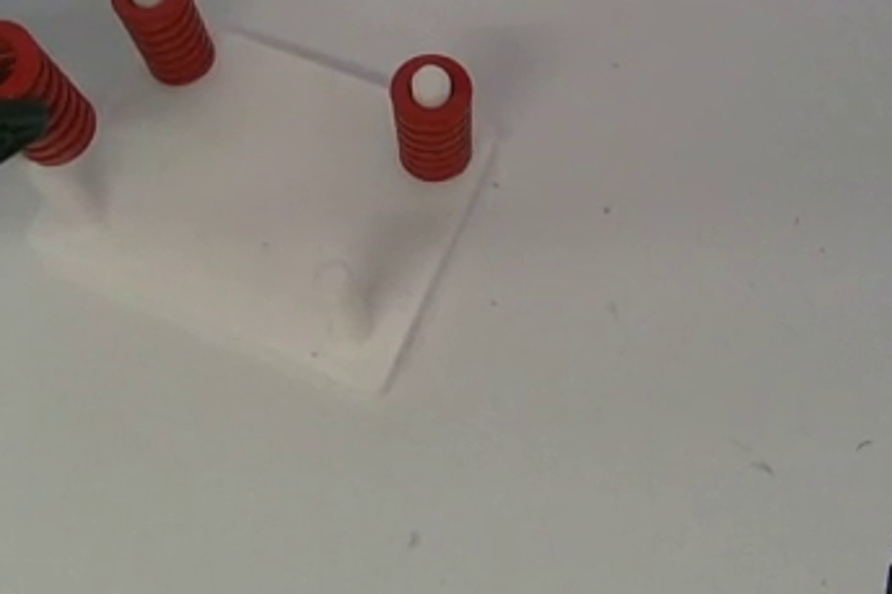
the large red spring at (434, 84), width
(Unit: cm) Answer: Roughly 2.8 cm.
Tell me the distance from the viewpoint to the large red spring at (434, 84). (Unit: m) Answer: Roughly 0.373 m.
